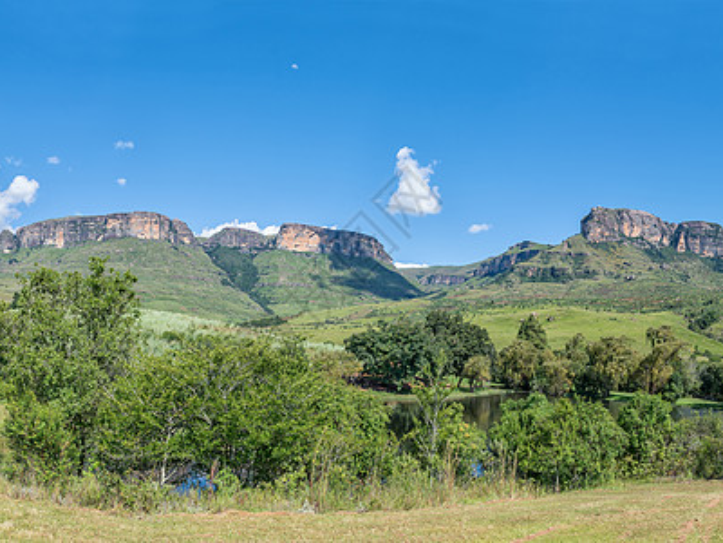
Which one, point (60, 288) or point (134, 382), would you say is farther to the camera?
point (60, 288)

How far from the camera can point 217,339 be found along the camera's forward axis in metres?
23.1

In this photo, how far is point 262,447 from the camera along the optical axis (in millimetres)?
21902

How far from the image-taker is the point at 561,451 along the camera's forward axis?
2880cm

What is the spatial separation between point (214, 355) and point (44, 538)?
34.5 ft

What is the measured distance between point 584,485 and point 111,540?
24.9 m

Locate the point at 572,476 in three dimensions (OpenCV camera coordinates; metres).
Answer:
(9.90, 9.76, 30.47)

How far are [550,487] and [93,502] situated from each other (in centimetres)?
2096

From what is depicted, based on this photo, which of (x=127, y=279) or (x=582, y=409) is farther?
(x=582, y=409)

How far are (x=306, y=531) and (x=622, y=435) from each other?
27.2 m

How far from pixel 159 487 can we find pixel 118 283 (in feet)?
39.9

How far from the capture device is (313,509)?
56.0ft

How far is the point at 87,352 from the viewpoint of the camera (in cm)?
2465

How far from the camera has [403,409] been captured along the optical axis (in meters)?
79.2

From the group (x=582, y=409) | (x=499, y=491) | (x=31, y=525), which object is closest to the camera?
(x=31, y=525)

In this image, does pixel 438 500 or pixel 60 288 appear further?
pixel 60 288

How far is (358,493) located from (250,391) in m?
4.86

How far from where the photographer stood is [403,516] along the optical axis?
15.0m

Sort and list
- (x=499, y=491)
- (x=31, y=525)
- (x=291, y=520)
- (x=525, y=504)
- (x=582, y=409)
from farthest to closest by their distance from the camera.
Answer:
(x=582, y=409) > (x=499, y=491) > (x=525, y=504) > (x=291, y=520) > (x=31, y=525)

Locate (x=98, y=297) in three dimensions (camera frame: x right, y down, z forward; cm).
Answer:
(-1087, 110, 2561)

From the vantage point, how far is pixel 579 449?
97.4ft

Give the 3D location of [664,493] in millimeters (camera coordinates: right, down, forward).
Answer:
(9685, 7144, 20800)

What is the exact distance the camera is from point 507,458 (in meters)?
32.3
